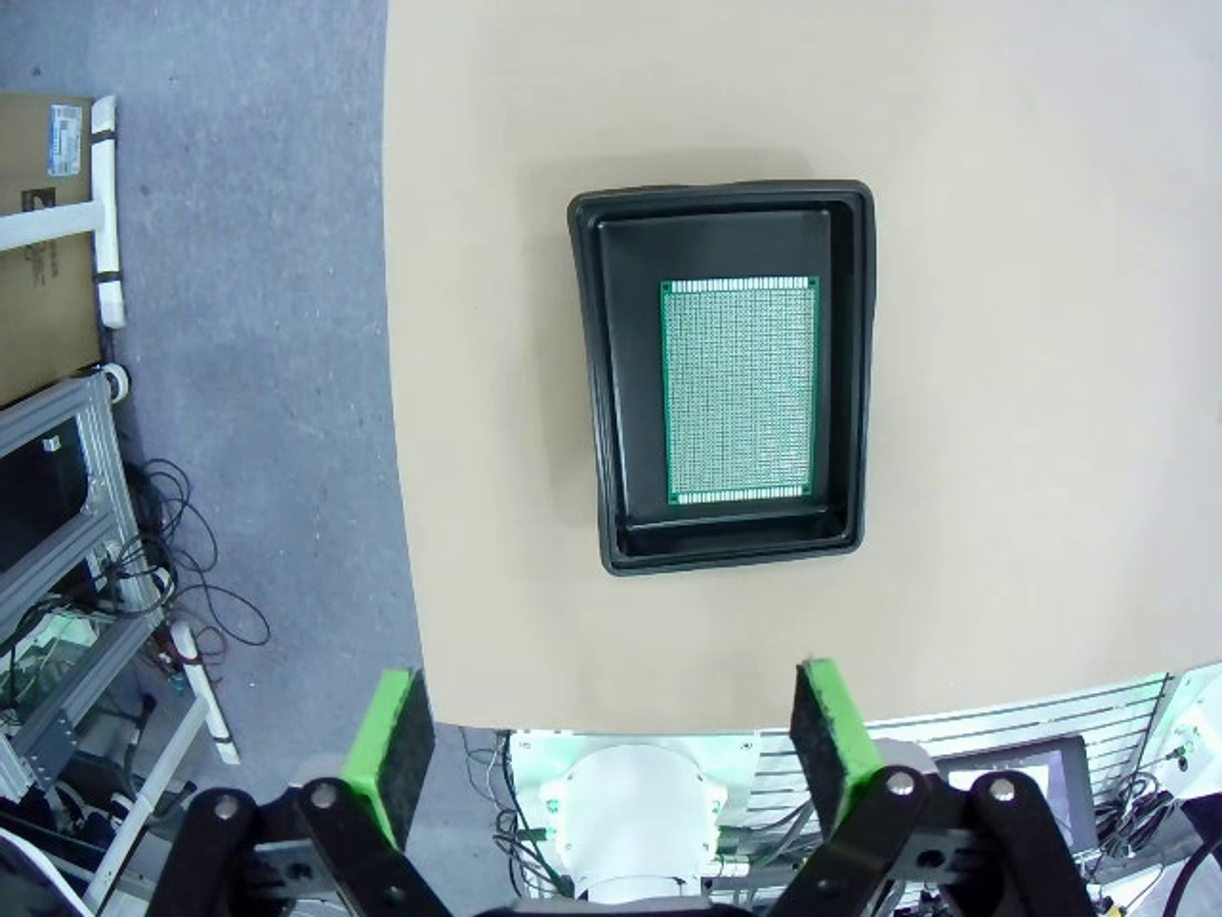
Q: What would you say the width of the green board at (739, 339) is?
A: 8.0cm.
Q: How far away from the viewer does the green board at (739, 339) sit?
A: 33.8cm.
